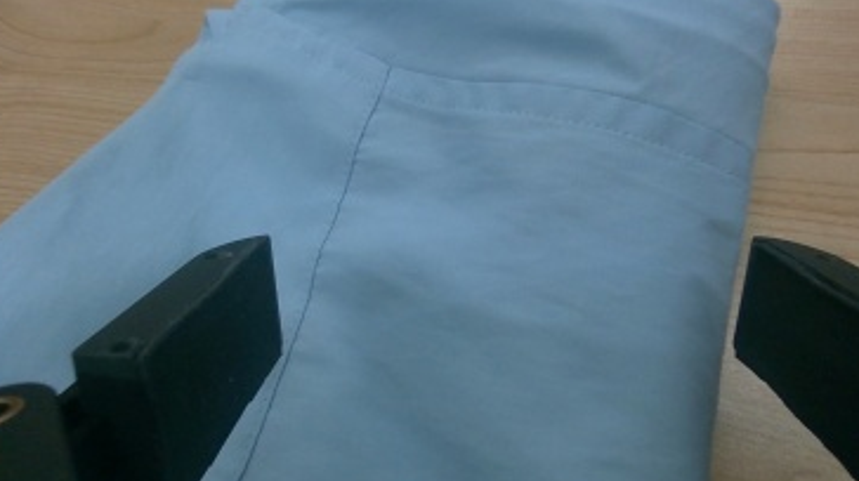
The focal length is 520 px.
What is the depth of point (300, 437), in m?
0.107
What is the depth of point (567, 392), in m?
0.095
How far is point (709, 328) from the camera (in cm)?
10.4
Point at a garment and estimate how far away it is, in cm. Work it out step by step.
Location: (496, 248)
Opposite edges: (8, 223), (742, 223)
Size in pixels = 742 - 8 = 734 px
Actual size: about 15.8 cm
Distance = focal length * actual size / size in pixels = 520 * 15.8 / 734 = 11.2 cm
